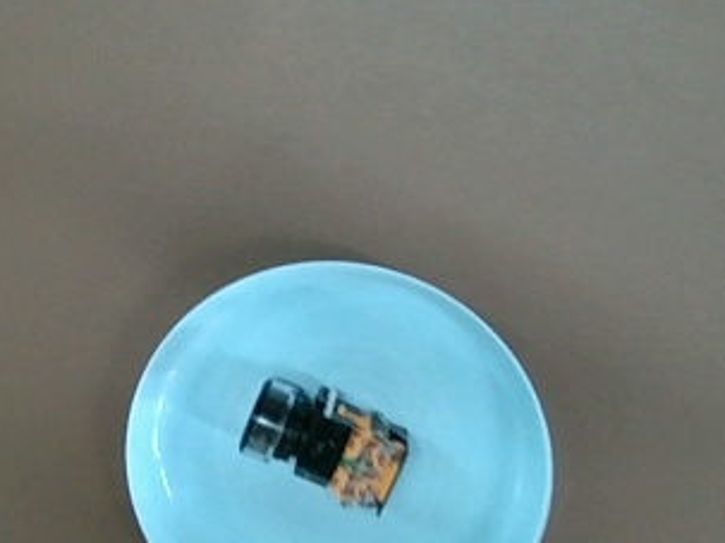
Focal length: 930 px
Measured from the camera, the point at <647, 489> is 0.410m away.
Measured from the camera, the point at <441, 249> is 0.400m away.
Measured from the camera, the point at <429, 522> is 0.414m away.
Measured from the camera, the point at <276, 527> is 0.418m away.
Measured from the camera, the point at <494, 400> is 0.401m away.
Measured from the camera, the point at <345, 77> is 0.391m away.
